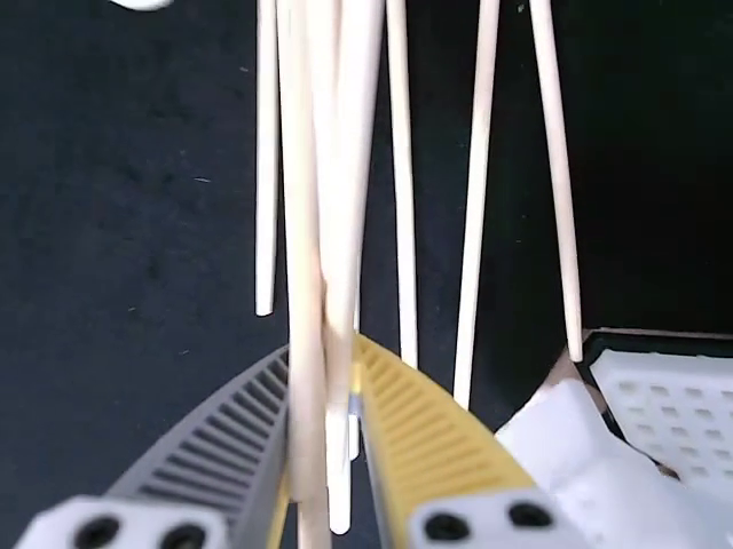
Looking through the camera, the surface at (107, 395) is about 25.0 centimeters away.
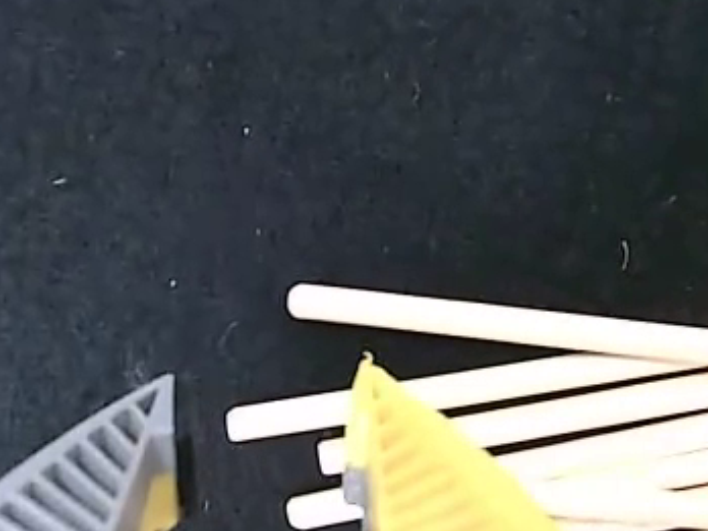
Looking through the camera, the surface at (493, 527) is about 10.2 centimeters away.
